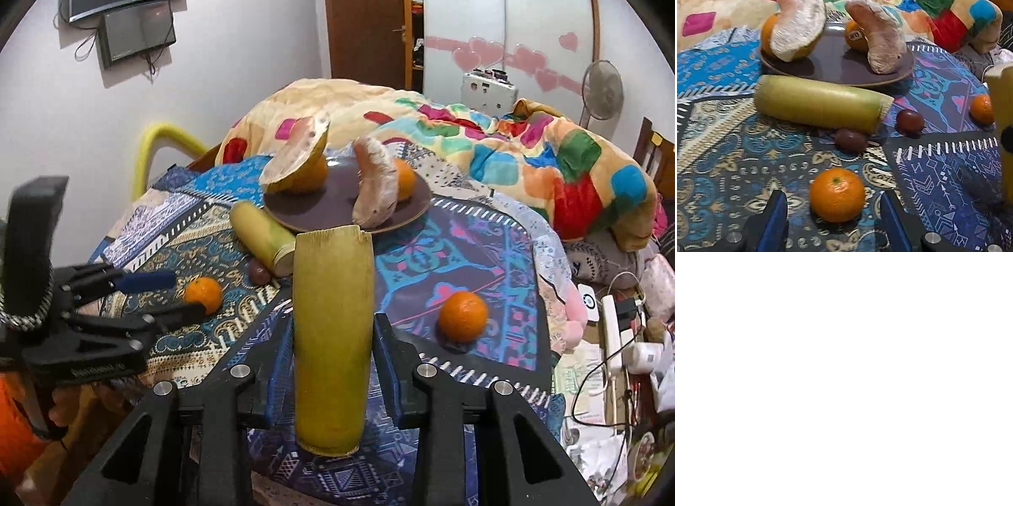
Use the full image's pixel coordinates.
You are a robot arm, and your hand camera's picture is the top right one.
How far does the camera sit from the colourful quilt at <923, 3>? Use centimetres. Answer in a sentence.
As far as I can tell, the colourful quilt at <923, 3> is 63.5 cm from the camera.
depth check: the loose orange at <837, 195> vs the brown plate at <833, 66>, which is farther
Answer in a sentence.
Of the pair the loose orange at <837, 195> and the brown plate at <833, 66>, the one farther out is the brown plate.
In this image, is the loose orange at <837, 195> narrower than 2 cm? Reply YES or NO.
NO.
